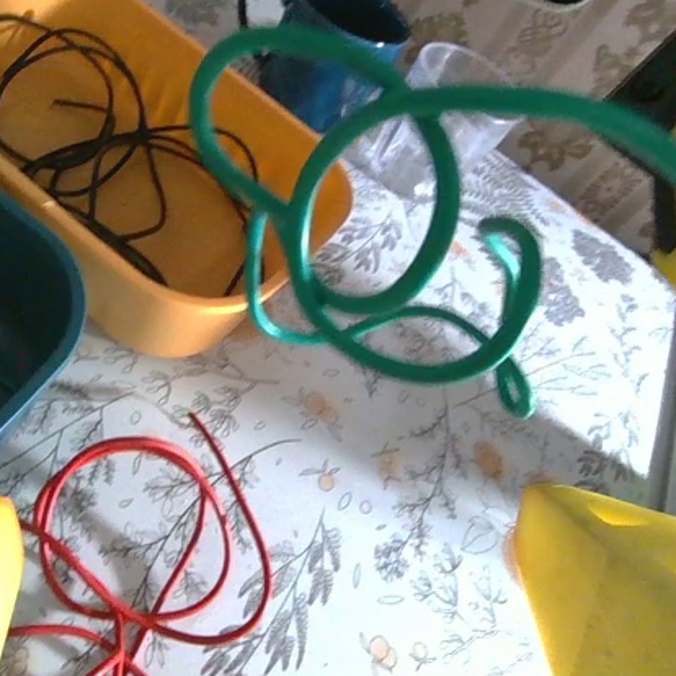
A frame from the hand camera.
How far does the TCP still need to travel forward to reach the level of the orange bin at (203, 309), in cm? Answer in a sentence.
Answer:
For the fingertips to be even with the orange bin at (203, 309), the arm must advance 16.2 cm.
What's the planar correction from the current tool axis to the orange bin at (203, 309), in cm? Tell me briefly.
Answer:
Move 2.4 cm left and 4.8 cm down.
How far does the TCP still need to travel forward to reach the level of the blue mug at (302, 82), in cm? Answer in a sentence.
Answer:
For the fingertips to be even with the blue mug at (302, 82), the arm must advance 40.1 cm.
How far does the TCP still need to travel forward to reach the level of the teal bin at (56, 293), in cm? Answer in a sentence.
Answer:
For the fingertips to be even with the teal bin at (56, 293), the arm must advance 15.7 cm.
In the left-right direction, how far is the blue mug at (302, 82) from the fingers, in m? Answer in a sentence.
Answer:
Seen from the wrist camera, the blue mug at (302, 82) is offset from the fingertips by 0.030 m right.
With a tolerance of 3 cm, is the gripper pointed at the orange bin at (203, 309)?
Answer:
no
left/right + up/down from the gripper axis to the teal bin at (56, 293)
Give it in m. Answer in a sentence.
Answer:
It's 0.081 m left and 0.039 m down in the gripper's frame.
